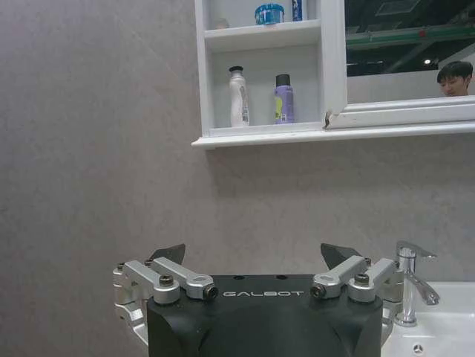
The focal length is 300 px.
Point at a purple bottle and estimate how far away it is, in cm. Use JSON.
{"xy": [283, 99], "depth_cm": 54.5}
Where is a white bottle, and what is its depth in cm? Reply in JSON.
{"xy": [237, 97], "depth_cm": 53.8}
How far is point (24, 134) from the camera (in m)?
0.67
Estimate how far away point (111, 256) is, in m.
0.66
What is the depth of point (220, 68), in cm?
59.7
